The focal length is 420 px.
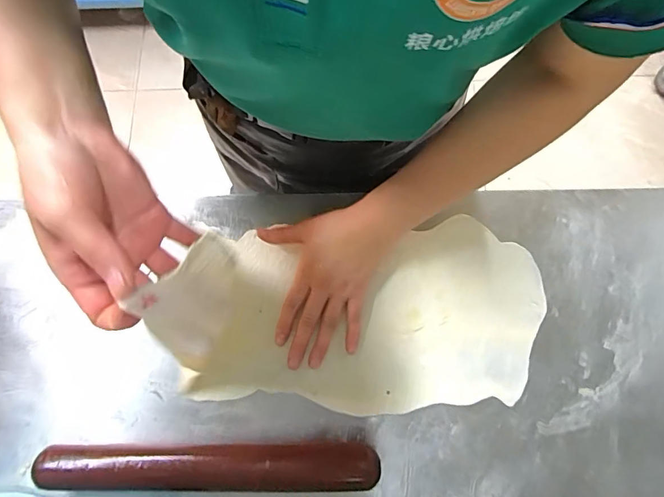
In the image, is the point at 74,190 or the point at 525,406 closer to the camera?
the point at 74,190

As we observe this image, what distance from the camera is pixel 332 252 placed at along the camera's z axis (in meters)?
0.43

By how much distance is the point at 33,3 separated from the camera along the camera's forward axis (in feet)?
0.84

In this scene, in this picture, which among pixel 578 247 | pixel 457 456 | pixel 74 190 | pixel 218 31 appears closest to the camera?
pixel 218 31

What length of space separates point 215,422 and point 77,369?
0.552 ft

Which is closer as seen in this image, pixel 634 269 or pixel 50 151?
pixel 50 151

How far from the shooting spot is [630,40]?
236 mm

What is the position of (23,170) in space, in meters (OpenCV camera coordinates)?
(-0.176, -0.045, 0.232)

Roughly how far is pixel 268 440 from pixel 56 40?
396 millimetres

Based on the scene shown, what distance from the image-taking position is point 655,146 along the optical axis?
142.3cm

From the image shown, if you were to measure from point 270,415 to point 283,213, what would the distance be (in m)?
0.22

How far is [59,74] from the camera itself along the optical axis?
0.25m

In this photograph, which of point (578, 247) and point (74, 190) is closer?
point (74, 190)

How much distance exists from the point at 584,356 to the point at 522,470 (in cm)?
13.1

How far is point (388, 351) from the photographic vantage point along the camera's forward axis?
456 mm

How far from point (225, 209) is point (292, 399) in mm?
225

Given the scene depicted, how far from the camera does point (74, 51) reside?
0.875ft

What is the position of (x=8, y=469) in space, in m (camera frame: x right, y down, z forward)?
(-0.332, 0.225, 0.440)

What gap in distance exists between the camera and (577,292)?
18.48 inches

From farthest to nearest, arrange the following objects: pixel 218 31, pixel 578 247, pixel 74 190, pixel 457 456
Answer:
pixel 578 247
pixel 457 456
pixel 74 190
pixel 218 31

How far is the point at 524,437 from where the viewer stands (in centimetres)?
43.8

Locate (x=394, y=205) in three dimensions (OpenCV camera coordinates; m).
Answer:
(0.060, -0.043, 0.408)

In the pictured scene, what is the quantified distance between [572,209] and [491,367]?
20.4 centimetres
